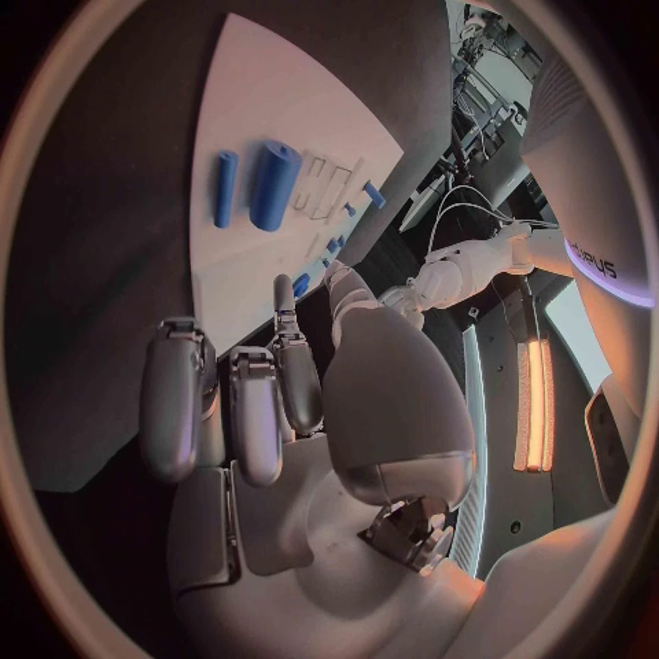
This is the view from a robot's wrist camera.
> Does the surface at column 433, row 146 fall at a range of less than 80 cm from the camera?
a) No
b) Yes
b)
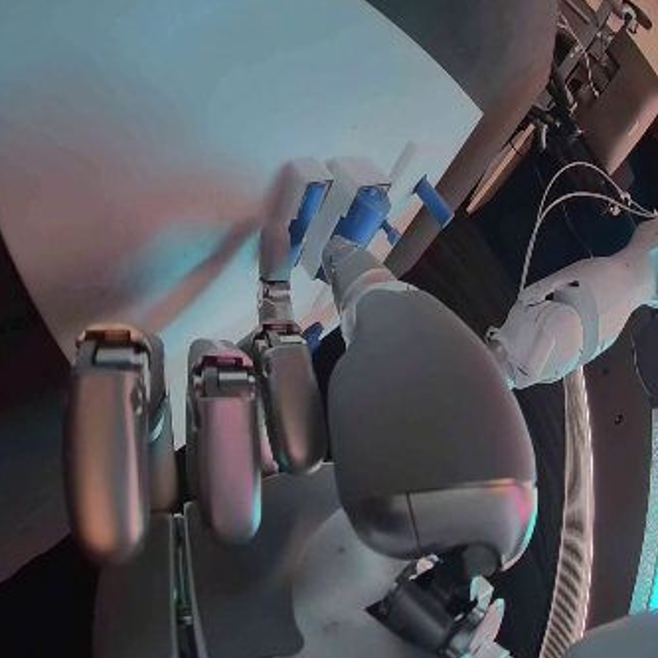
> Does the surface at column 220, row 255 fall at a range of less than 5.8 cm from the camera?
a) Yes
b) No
b)
